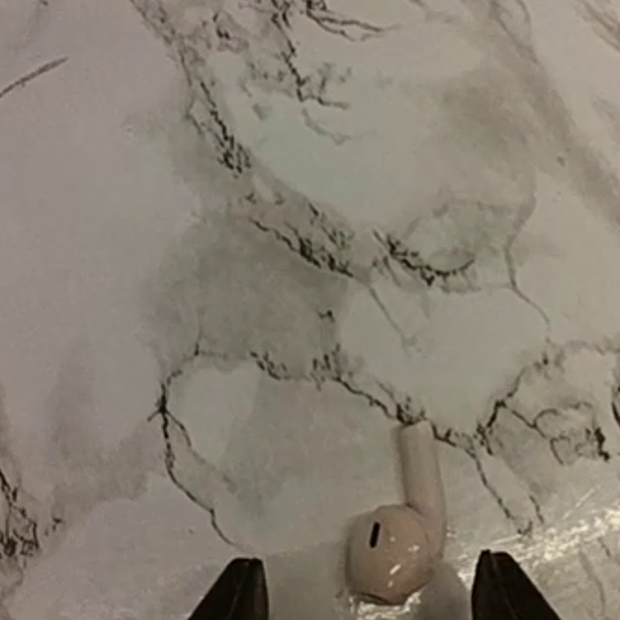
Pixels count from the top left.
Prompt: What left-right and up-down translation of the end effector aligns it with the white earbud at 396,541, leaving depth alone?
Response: right: 0.004 metres, up: 0.004 metres

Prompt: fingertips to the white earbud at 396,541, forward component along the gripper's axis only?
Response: 0.007 metres

